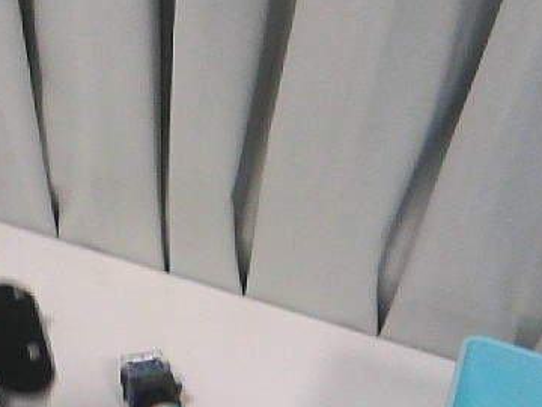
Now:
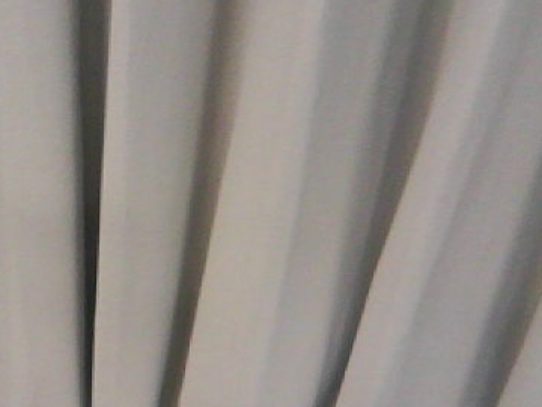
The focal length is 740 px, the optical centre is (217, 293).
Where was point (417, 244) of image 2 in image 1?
out of view
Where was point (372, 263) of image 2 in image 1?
out of view
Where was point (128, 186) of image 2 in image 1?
out of view
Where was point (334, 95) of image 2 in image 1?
out of view
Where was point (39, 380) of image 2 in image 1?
[112, 115]
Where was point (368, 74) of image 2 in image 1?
out of view
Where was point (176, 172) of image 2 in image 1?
out of view
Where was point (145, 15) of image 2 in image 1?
out of view
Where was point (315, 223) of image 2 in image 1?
out of view
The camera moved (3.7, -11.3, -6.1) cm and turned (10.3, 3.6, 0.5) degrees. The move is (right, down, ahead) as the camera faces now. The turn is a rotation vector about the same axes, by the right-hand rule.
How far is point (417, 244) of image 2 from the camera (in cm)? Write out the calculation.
In image 1: out of view, so can't triangulate
Depth ≈ 50.5 cm
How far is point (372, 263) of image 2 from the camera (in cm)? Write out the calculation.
In image 1: out of view, so can't triangulate
Depth ≈ 55.9 cm
